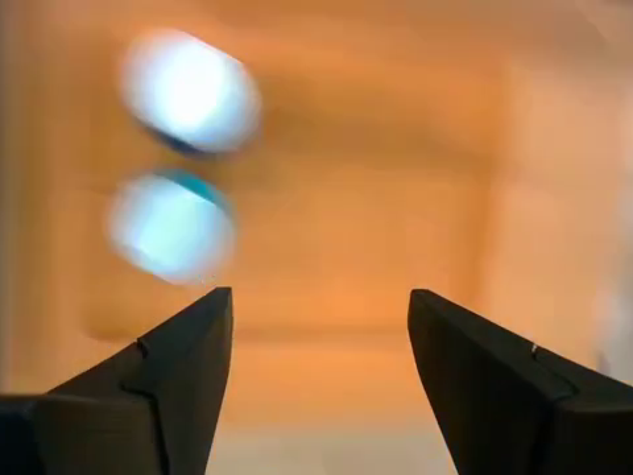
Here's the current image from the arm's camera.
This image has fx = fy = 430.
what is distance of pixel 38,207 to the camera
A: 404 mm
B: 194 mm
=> B
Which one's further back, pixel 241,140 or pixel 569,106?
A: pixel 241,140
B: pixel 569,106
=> B
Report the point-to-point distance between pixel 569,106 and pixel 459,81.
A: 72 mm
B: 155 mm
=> A
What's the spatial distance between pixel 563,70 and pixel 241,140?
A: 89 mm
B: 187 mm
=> B
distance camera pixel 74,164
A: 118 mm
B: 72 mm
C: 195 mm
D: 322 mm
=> C
